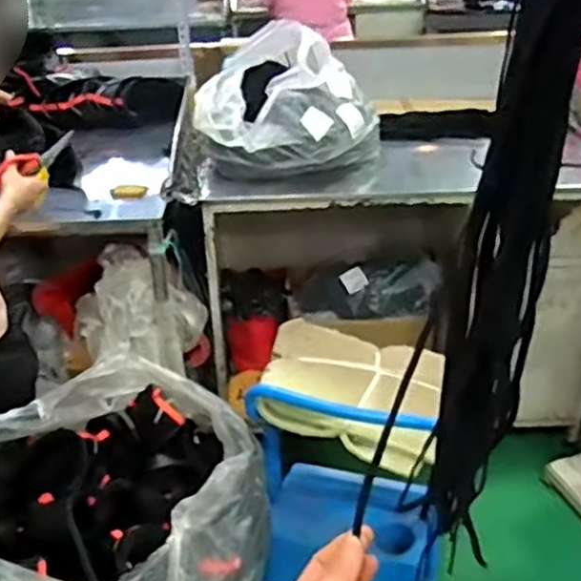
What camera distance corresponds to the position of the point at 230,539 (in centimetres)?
124.1

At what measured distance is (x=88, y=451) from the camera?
1360 millimetres

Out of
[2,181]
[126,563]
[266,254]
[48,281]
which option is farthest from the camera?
[266,254]

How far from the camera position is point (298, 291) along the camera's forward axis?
85.17 inches

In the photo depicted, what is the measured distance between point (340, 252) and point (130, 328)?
81.6 cm

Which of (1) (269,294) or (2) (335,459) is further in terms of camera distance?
(1) (269,294)

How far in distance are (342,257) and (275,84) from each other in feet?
2.38

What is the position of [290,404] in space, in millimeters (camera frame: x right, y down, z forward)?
(-1, 199, 1254)

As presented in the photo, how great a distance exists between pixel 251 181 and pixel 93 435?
2.330ft

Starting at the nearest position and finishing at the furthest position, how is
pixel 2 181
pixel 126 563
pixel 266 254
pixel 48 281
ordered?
pixel 126 563 < pixel 2 181 < pixel 48 281 < pixel 266 254

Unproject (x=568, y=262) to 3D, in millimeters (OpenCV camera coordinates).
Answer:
(638, -64, 1686)

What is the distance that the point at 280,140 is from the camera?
1596mm

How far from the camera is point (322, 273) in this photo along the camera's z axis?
2.17m

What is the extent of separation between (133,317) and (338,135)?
621 millimetres

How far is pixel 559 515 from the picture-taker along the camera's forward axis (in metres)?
1.73

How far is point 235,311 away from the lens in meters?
2.05

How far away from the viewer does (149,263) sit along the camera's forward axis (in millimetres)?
1605

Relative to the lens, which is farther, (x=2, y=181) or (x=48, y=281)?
(x=48, y=281)

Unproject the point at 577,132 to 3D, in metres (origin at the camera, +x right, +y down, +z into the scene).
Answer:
(0.748, -0.414, 1.920)

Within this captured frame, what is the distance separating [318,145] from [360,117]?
0.16 metres

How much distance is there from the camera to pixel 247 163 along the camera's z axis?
1.71m

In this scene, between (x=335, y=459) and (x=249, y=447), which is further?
(x=335, y=459)

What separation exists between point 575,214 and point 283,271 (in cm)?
88.3
